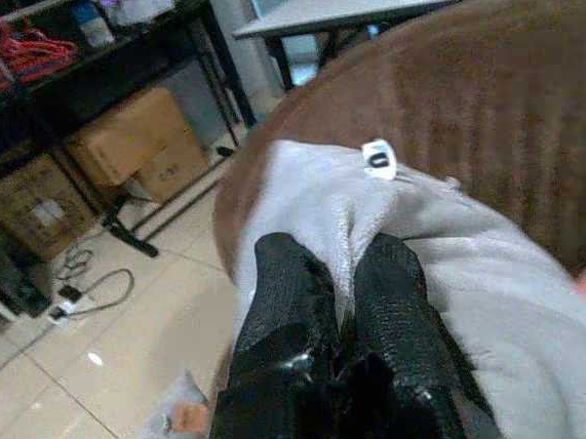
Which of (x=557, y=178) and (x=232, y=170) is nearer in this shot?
(x=557, y=178)

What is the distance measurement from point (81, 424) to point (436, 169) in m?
1.117

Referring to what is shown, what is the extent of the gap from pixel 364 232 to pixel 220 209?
0.574m

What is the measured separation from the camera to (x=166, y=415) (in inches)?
25.71

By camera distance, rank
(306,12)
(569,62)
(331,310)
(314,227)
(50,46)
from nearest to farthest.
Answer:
1. (331,310)
2. (314,227)
3. (569,62)
4. (306,12)
5. (50,46)

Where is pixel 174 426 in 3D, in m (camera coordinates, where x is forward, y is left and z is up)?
(0.641, 0.179, -0.314)

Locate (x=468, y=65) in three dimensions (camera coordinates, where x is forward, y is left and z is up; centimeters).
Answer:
(53.1, -22.9, 20.1)

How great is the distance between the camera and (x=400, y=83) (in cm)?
58.0

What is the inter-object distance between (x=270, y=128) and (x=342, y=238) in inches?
22.34

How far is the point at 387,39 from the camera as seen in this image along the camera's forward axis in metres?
0.611

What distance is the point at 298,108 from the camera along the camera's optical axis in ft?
2.040

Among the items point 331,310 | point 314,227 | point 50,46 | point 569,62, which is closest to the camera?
point 331,310

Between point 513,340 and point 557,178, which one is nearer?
point 513,340

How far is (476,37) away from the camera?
528 millimetres

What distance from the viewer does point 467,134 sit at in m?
0.543

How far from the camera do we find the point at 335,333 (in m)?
0.062

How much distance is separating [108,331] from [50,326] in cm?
26.9

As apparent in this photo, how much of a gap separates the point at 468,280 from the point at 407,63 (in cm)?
53.5

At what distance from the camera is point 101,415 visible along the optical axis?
44.12 inches

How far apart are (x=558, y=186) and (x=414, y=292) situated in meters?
0.517

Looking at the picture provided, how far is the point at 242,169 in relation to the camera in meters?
0.629

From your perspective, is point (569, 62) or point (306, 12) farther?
point (306, 12)

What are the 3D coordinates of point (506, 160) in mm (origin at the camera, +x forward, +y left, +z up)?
(521, -272, 75)
